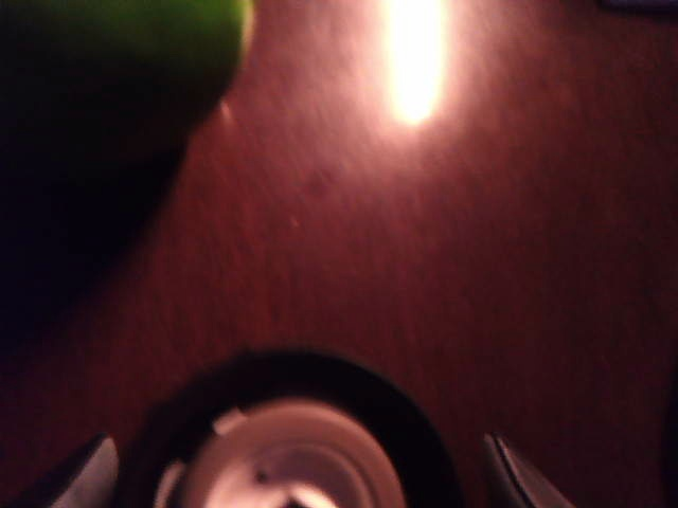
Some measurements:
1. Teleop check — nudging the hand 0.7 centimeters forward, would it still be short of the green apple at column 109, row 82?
Yes.
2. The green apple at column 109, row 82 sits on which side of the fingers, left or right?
Left.
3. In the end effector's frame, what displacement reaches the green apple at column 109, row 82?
Left: 3.0 centimeters, then up: 6.4 centimeters, then forward: 1.8 centimeters.
